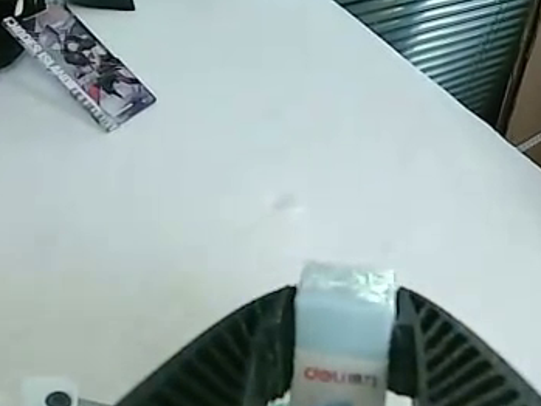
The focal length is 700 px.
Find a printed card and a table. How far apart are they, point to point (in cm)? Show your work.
Printed card: at (79, 64), depth ≈ 51.2 cm
Table: at (327, 135), depth ≈ 55.3 cm
Gap in the image plane ≈ 18.5 cm
Depth gap = 55.3 - 51.2 = 4.1 cm
Straight-line distance = sqrt(gap in the image plane^2 + depth gap^2) = sqrt(18.5^2 + 4.1^2) = 18.9 cm
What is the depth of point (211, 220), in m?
0.464
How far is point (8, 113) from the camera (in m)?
0.493
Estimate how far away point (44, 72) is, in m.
0.531
